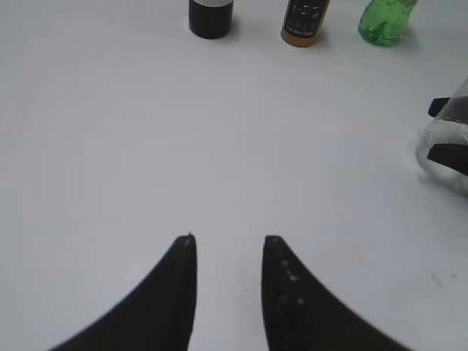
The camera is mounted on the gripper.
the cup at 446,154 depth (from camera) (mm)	372
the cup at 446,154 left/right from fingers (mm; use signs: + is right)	213
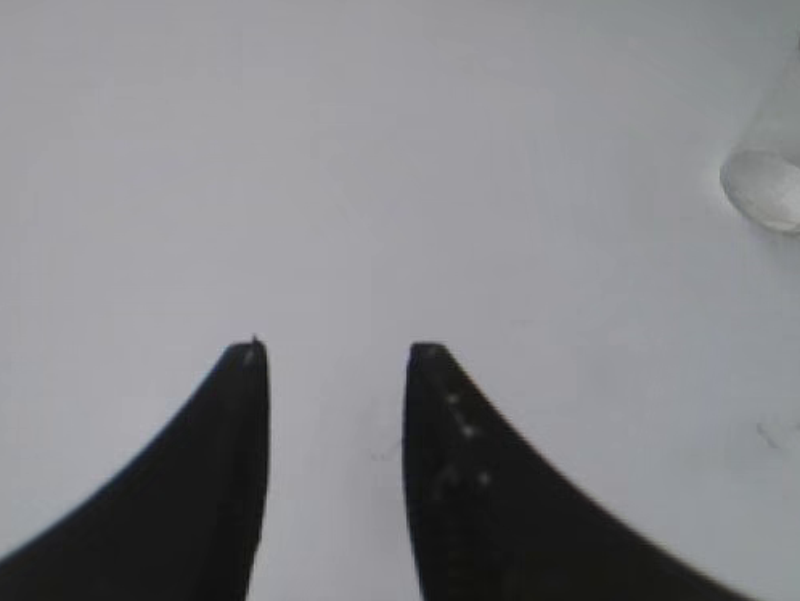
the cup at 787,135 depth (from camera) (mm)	389
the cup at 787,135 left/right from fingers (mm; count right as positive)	223
